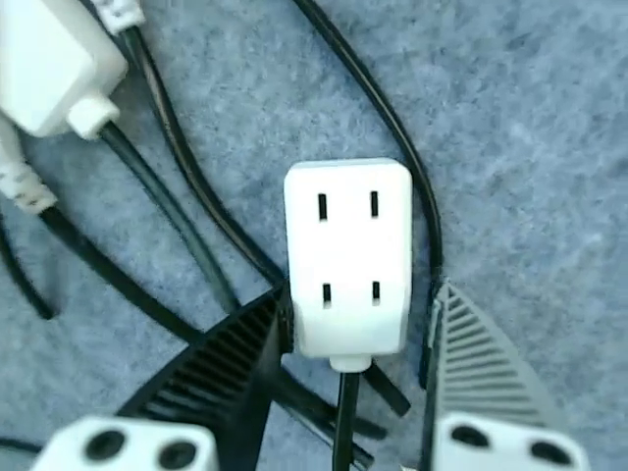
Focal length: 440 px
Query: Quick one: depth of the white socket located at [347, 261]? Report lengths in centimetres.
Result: The camera is 11.0 cm from the white socket located at [347, 261].
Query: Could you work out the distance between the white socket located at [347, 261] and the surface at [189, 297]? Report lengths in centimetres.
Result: They're about 5.7 cm apart.
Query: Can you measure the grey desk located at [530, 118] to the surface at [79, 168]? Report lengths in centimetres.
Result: 12.3 cm or so.
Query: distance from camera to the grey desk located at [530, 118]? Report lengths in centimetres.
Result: Depth: 10.9 cm.
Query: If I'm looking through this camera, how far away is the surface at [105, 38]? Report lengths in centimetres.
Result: Looks like 11.0 cm.
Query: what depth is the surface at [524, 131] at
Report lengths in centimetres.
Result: Around 11.0 cm.
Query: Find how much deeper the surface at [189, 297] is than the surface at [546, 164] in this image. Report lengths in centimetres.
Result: By about 2.7 cm.
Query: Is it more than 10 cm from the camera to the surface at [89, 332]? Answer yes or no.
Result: Yes
